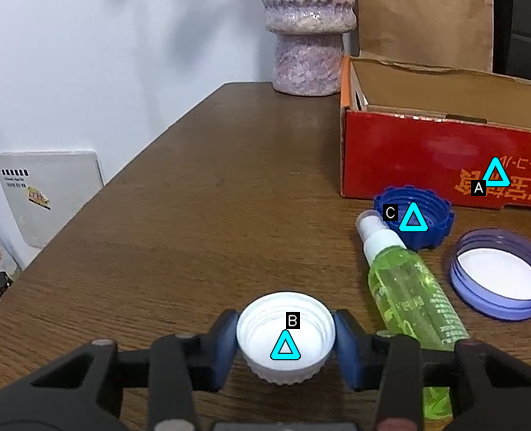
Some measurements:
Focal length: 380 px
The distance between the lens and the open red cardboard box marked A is 24.3 cm.
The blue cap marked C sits 23.9 cm from the camera.
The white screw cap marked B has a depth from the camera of 12.9 cm.
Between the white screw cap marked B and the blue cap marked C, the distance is 14.9 cm.
